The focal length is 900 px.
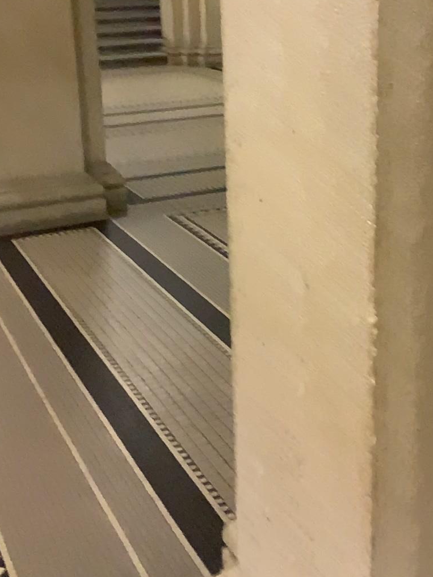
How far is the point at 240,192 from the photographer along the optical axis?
1671 millimetres

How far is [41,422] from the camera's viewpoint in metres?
3.23

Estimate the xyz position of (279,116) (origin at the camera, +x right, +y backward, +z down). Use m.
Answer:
(0.10, -1.46, -0.28)

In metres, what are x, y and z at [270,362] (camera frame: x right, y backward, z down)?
(0.10, -1.68, 0.13)

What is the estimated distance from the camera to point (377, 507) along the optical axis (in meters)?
1.44

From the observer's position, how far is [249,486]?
6.16 feet

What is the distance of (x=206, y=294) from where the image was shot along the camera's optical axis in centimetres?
431

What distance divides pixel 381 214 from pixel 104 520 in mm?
1713

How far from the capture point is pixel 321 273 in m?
1.41

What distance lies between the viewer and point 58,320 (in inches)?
160

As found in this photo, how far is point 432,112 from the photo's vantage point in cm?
123

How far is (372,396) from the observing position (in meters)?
1.37

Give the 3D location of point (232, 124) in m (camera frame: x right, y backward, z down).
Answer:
(0.03, -1.66, -0.30)
